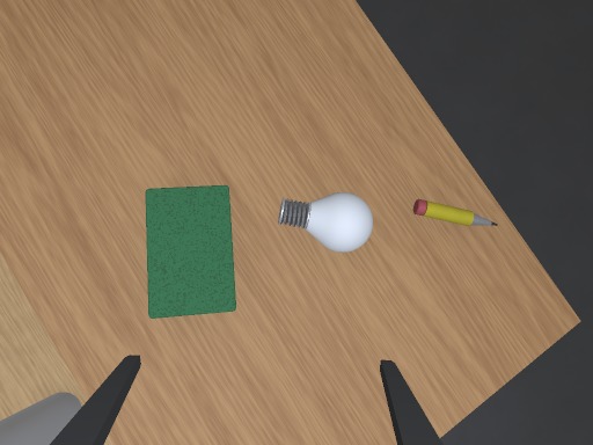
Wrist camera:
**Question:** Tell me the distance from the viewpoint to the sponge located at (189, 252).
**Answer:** 15.1 inches

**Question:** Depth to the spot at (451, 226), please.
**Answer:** 17.7 inches

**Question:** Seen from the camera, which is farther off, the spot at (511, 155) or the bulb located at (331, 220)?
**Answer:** the spot at (511, 155)

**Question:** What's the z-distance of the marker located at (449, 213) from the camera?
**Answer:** 17.1 inches

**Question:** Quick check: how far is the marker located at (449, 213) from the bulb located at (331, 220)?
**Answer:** 5.3 inches

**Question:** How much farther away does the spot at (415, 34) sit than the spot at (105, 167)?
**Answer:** 3.0 inches

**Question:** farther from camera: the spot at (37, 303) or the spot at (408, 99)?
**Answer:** the spot at (408, 99)

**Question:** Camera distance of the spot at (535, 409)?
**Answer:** 16.9 inches

